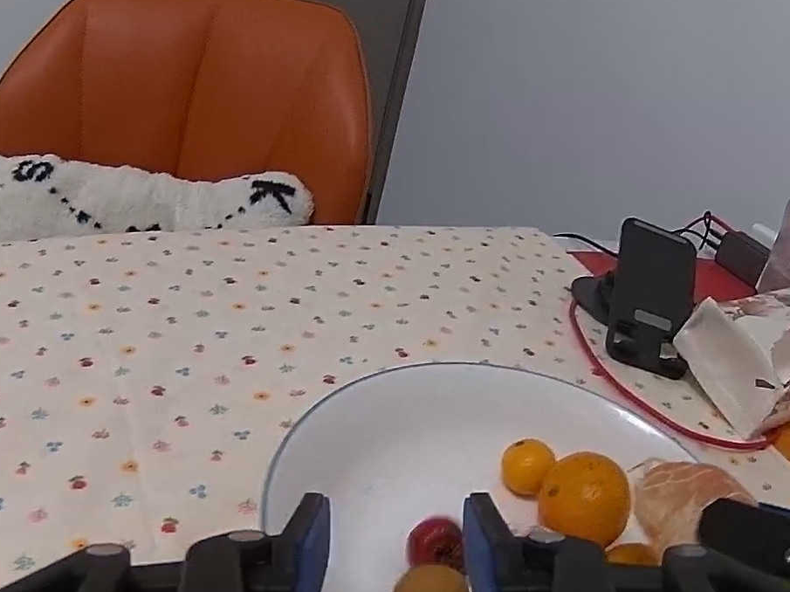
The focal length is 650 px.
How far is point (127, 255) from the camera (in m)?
0.418
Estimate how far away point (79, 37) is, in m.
0.654
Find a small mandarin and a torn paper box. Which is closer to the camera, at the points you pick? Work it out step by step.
Small mandarin: at (526, 466), depth: about 28.7 cm
Torn paper box: at (765, 353), depth: about 36.4 cm
Comparison: 28.7 < 36.4
Closer to the camera: small mandarin
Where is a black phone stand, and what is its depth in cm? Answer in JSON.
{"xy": [647, 296], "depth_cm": 44.8}
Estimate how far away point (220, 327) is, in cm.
36.8
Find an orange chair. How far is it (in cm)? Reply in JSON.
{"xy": [184, 104], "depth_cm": 72.3}
